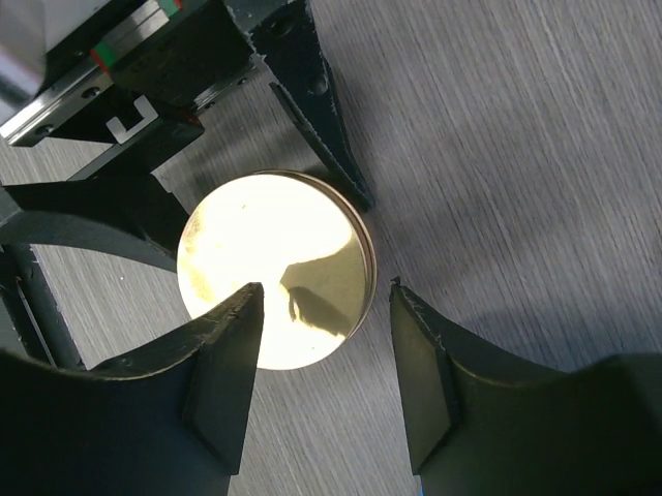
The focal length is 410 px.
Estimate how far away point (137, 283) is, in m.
0.257
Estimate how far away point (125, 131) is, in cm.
16.5
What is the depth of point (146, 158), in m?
0.189
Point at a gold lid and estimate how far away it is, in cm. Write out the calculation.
Position in the image: (279, 229)
Opposite edges: (198, 205), (358, 324)
Span in pixels = sqrt((358 - 198)^2 + (324 - 205)^2) = 199 px
Real span ≈ 8.0 cm
Distance = focal length * real span / span in pixels = 410 * 8.0 / 199 = 16.5 cm
